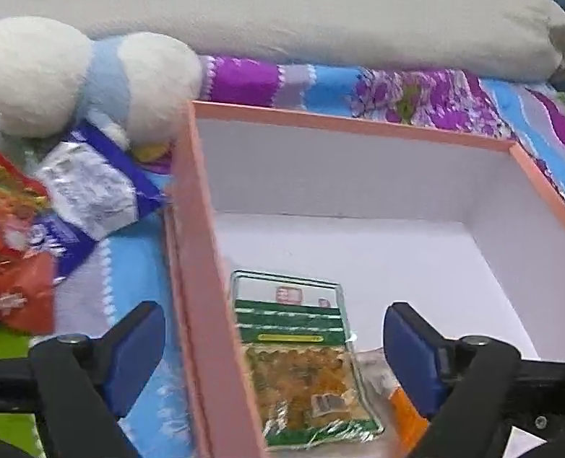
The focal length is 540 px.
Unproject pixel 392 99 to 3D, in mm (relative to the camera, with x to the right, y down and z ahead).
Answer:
(141, -165, 670)

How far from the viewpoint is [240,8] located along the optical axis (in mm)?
645

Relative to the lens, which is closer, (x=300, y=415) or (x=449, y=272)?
(x=300, y=415)

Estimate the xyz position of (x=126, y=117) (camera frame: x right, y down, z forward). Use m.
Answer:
(-0.134, -0.094, 0.445)

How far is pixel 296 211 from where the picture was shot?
19.96 inches

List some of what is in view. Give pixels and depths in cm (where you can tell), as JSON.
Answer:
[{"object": "grey duvet", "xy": [277, 2], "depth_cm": 68.4}, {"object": "green snack packet", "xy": [301, 363], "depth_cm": 39.3}, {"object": "pink box", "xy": [198, 254], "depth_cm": 33.3}, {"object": "orange packet", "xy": [402, 410]}]

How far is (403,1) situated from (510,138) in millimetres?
286

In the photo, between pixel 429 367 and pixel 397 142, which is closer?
pixel 429 367

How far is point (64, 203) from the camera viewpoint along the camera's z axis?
0.404m

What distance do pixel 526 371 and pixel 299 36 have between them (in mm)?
609

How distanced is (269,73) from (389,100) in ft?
0.573

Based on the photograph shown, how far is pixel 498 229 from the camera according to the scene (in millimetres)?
537

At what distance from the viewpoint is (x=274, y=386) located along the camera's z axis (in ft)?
1.214

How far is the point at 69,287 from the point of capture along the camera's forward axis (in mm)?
382

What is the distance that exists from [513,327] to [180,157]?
0.355 meters

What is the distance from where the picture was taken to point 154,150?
473 millimetres

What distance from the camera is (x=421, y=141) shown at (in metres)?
0.479

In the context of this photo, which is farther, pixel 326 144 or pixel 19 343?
pixel 326 144
